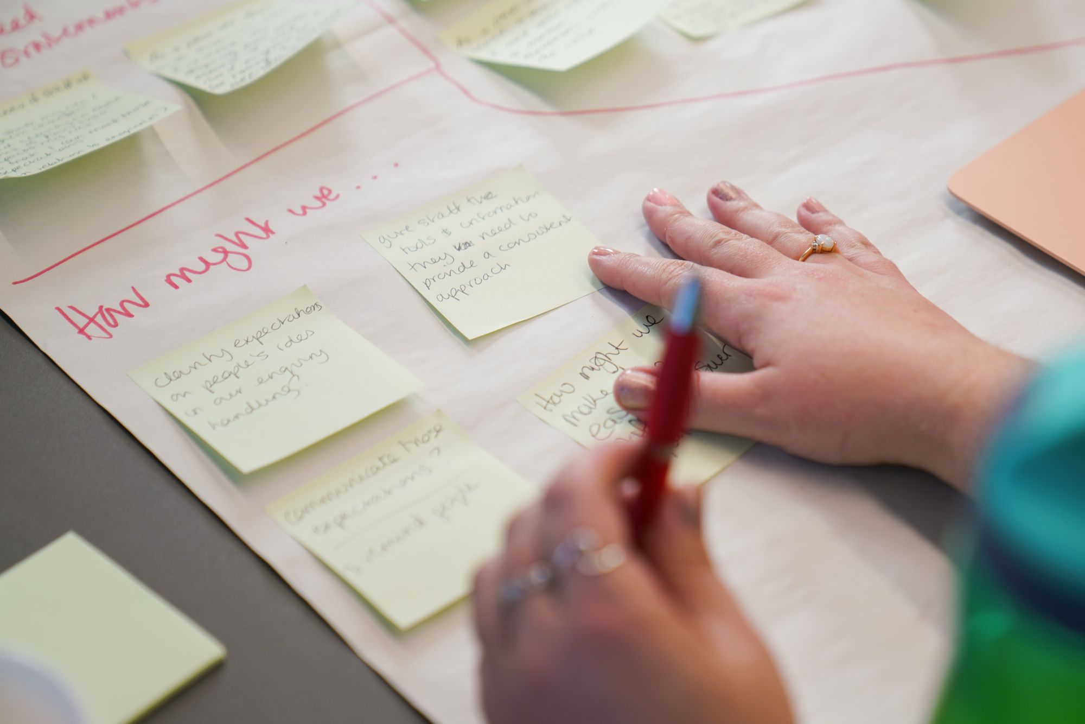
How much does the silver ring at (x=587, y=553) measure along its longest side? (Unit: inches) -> 0.7 in
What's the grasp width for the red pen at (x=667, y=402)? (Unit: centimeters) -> 0.9 cm
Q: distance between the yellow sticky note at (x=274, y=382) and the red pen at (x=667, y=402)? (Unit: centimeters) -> 20.9 cm
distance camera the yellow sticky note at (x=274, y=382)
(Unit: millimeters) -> 483 mm
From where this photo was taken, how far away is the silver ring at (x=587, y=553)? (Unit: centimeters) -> 31.6 cm
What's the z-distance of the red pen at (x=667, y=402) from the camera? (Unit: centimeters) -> 32.5 cm
